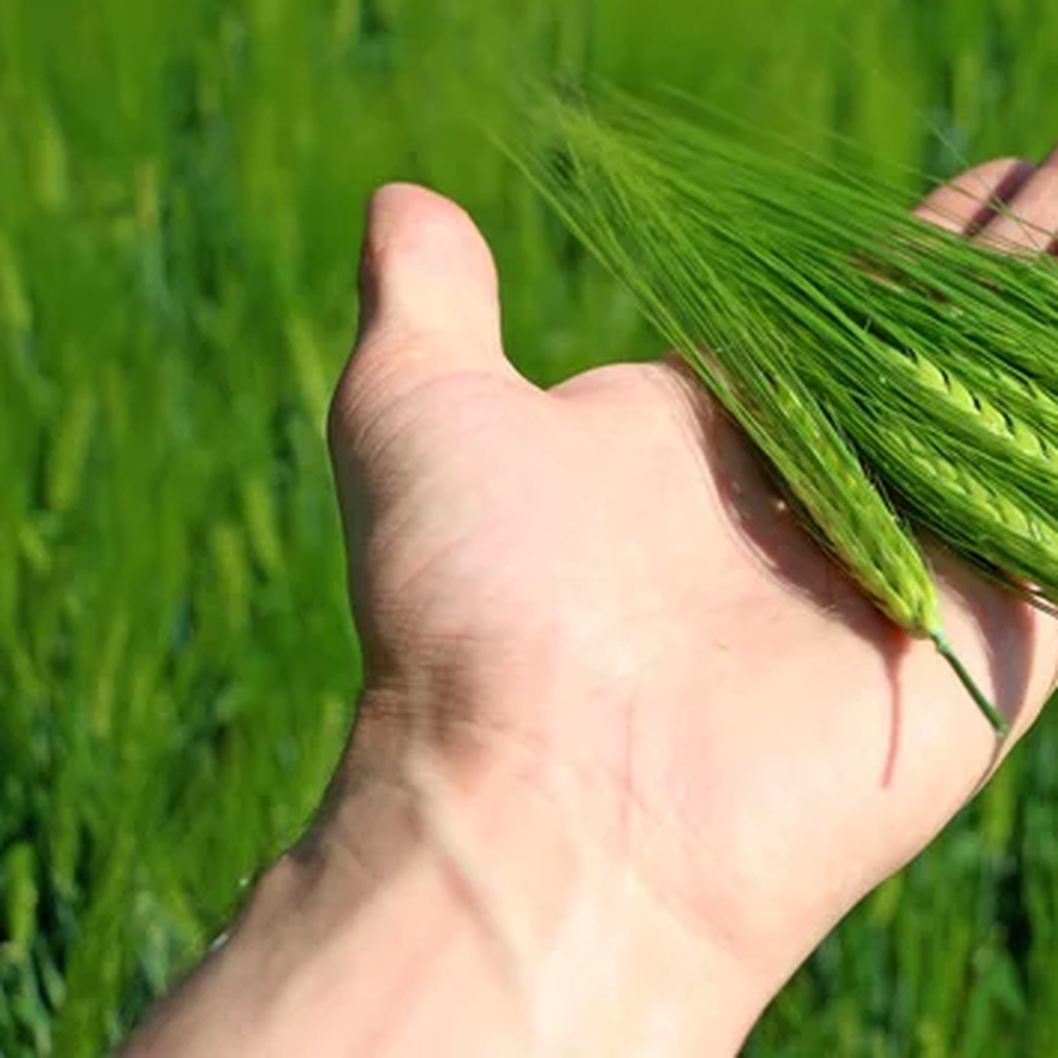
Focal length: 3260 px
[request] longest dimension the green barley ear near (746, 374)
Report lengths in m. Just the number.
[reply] 0.127
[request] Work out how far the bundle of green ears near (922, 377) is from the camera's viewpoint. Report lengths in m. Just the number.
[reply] 0.534
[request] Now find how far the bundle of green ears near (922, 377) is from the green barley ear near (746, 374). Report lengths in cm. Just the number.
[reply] 3.1
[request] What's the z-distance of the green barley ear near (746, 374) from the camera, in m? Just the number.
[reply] 0.543
